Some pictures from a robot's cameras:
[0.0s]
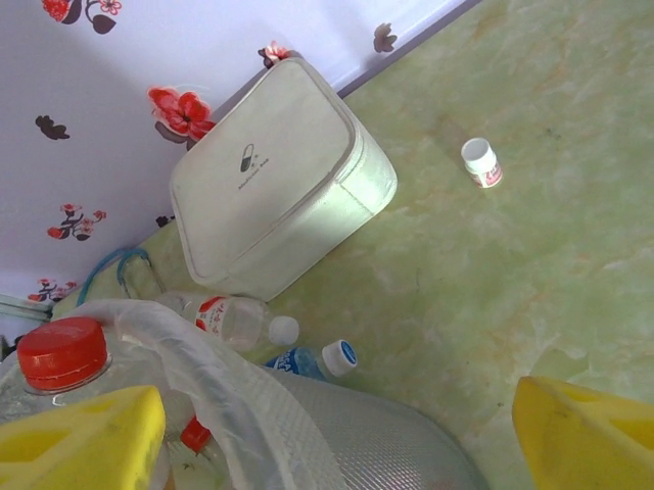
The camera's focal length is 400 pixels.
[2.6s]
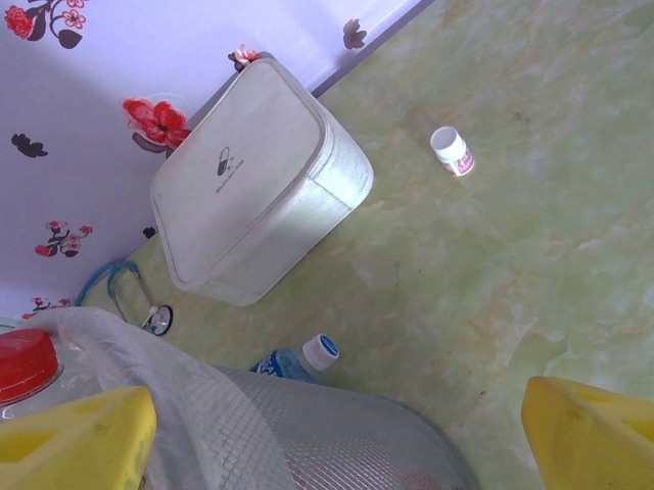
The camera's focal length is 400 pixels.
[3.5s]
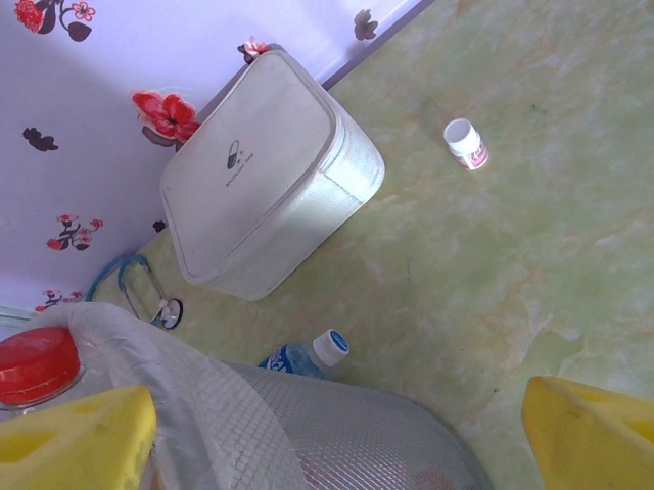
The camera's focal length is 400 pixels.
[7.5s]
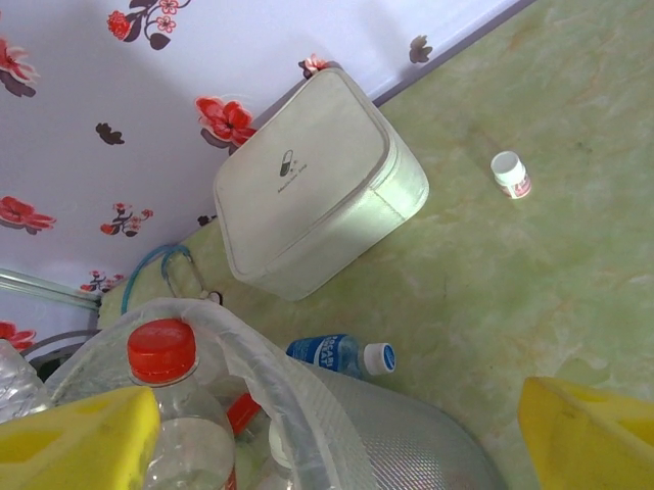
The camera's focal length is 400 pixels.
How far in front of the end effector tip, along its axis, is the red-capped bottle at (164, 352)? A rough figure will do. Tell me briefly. Approx. 7 centimetres.
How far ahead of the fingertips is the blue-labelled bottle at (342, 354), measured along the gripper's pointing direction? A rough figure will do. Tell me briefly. Approx. 25 centimetres.
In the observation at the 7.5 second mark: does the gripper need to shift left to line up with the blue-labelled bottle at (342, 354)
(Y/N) N
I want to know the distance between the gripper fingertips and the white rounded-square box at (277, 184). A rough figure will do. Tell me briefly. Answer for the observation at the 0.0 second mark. roughly 36 centimetres
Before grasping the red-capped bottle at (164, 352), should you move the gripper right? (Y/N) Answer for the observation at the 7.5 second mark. N
